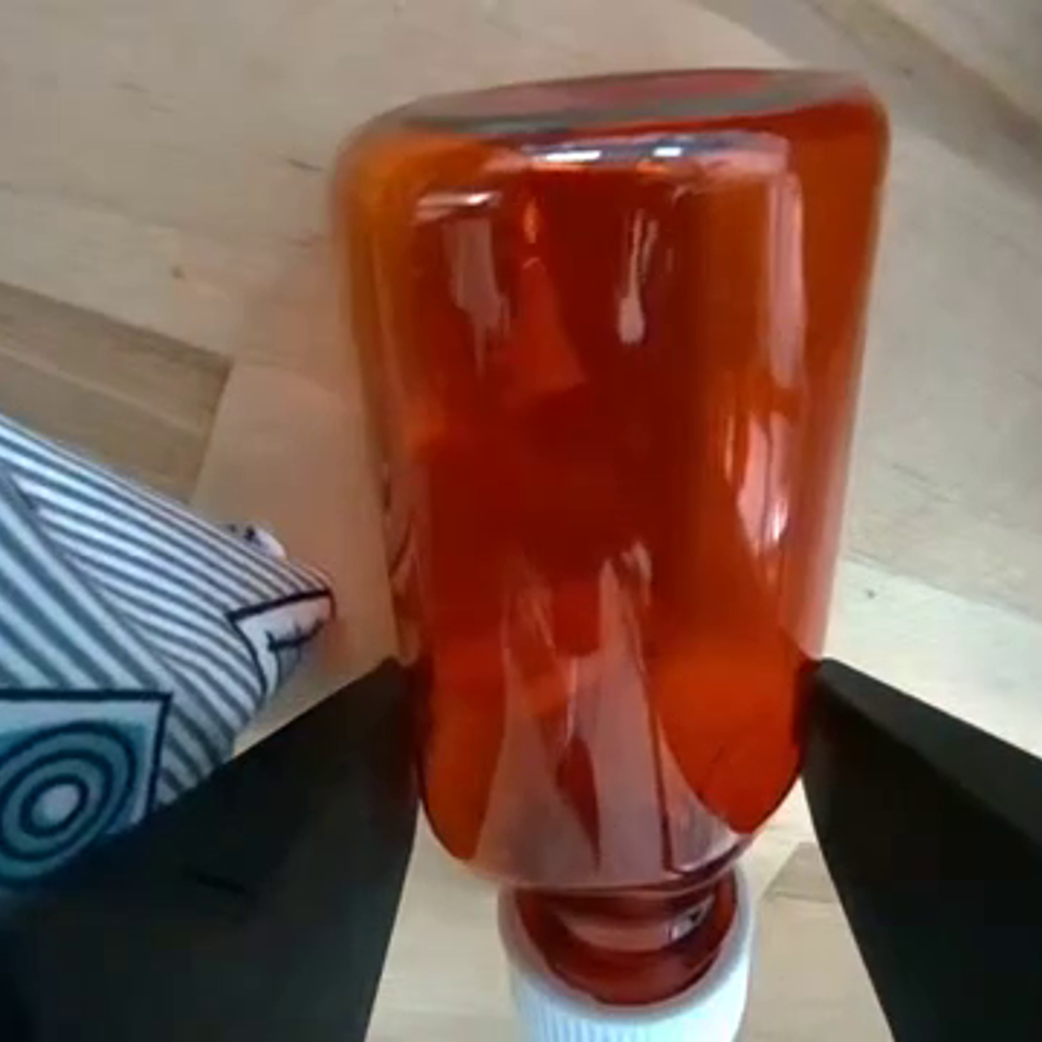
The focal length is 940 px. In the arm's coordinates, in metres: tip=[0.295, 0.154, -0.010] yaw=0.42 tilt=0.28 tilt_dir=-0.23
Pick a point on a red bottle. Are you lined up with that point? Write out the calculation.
Red bottle: pixel (609, 230)
Where the gripper would land: (616, 692)
Offset right in the image ~ -0.007 m
Offset up in the image ~ 0.056 m
Image right, in the arm's axes = (cos(yaw), sin(yaw)) = (cos(0.42), sin(0.42)) = (0.913, 0.408)
Image up, in the arm's axes = (-sin(yaw), cos(yaw)) = (-0.408, 0.913)
Move = offset right * image right + offset up * image up = -0.007 * (0.913, 0.408) + 0.056 * (-0.408, 0.913) = (-0.029, 0.048) m
Goal = tip + move = (0.295, 0.154) + (-0.029, 0.048) = (0.266, 0.202) m
Length of the move = sqrt((-0.029)**2 + 0.048**2) = 0.056 m
Lined up (within 0.02 m)? 0.056 >= 0.02, so no
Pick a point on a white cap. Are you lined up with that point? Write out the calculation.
White cap: pixel (716, 997)
Where the gripper would land: (616, 692)
Offset right in the image ~ 0.004 m
Offset up in the image ~ -0.019 m
Image right, in the arm's axes = (cos(yaw), sin(yaw)) = (cos(0.42), sin(0.42)) = (0.913, 0.408)
Image up, in the arm's axes = (-sin(yaw), cos(yaw)) = (-0.408, 0.913)
Move = offset right * image right + offset up * image up = 0.004 * (0.913, 0.408) + (-0.019) * (-0.408, 0.913) = (0.011, -0.016) m
Goal = tip + move = (0.295, 0.154) + (0.011, -0.016) = (0.306, 0.138) m
Length of the move = sqrt(0.011**2 + (-0.016)**2) = 0.019 m
Lined up (within 0.02 m)? 0.019 < 0.02, so yes
